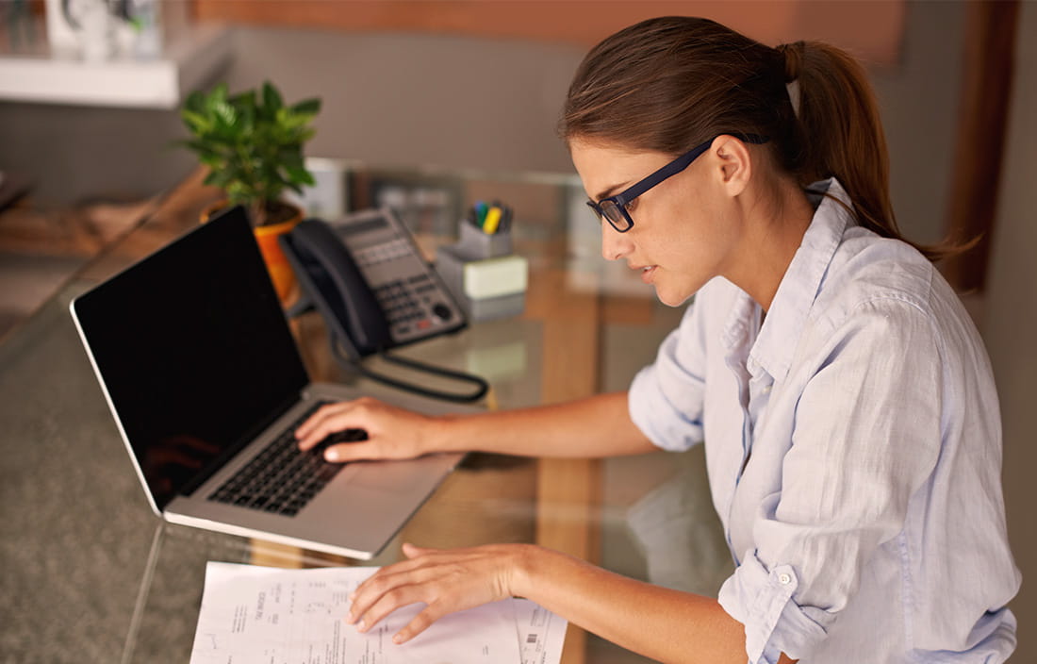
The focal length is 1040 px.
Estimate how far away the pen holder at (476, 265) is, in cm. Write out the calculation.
Opposite edges: (471, 223), (472, 322)
Actual span across the line of sight ≈ 15.5 cm
Span in the image = sqrt((472 - 471)^2 + (322 - 223)^2) = 99 px
Distance from the camera = focal length * actual span / span in the image = 1040 * 15.5 / 99 = 162.8 cm
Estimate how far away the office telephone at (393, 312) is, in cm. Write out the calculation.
Opposite edges: (347, 216), (463, 403)
Actual span across the line of sight ≈ 33.1 cm
Span in the image = sqrt((463 - 347)^2 + (403 - 216)^2) = 220 px
Distance from the camera = focal length * actual span / span in the image = 1040 * 33.1 / 220 = 156.5 cm
